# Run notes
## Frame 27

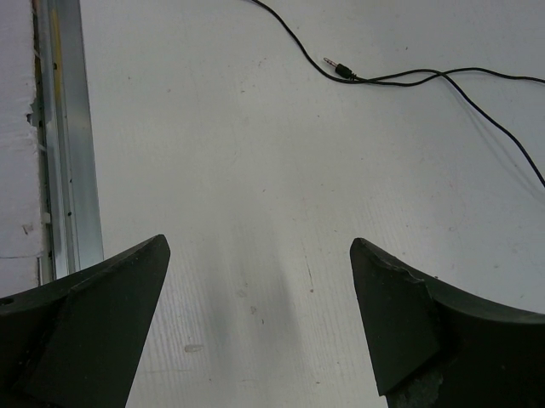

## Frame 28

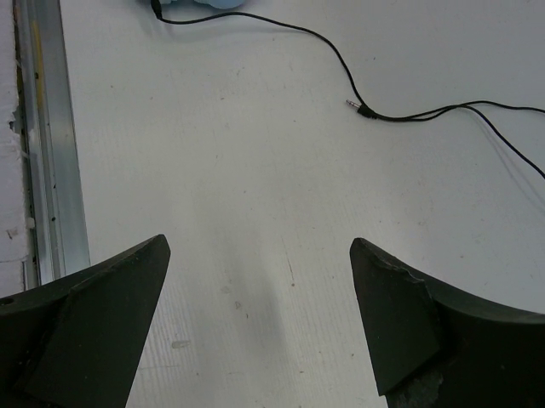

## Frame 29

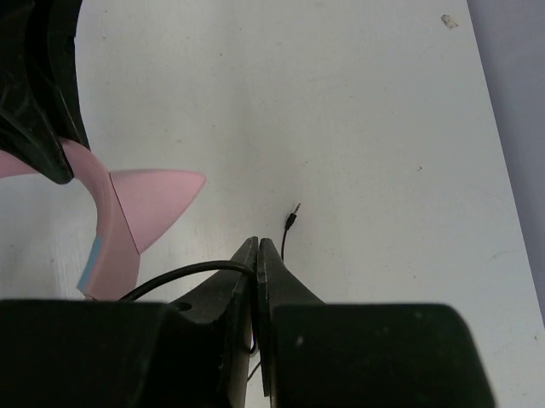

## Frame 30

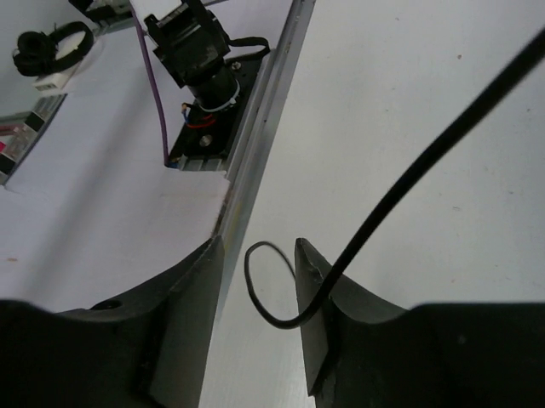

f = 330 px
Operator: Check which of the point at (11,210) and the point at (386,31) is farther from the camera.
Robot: point at (11,210)
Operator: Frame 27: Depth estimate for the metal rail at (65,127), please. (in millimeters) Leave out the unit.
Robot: 285
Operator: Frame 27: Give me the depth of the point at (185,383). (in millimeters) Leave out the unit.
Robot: 239
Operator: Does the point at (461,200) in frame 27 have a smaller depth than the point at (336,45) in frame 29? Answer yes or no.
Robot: Yes
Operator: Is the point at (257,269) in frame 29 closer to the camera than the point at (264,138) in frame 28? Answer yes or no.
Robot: Yes
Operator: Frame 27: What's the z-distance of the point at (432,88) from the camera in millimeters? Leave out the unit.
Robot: 315
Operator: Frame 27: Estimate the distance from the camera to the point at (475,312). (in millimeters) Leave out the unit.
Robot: 70
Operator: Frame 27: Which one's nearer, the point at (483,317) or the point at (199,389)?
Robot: point at (483,317)
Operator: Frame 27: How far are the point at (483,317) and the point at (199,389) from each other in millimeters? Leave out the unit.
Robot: 226
